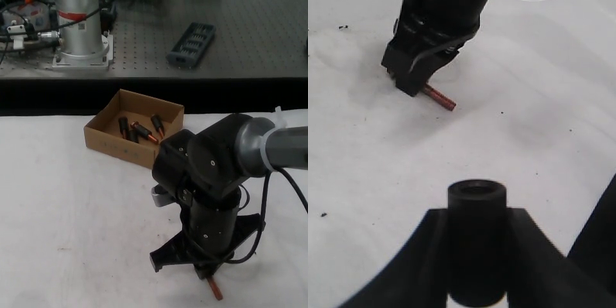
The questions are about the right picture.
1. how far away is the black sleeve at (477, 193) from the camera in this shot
approx. 11.0 cm
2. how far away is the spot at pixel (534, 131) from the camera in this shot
approx. 39.3 cm
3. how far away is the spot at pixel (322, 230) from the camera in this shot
approx. 23.7 cm
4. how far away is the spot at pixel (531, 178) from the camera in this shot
approx. 34.4 cm
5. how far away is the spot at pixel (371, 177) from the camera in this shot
approx. 27.6 cm
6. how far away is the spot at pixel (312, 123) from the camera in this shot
approx. 28.6 cm
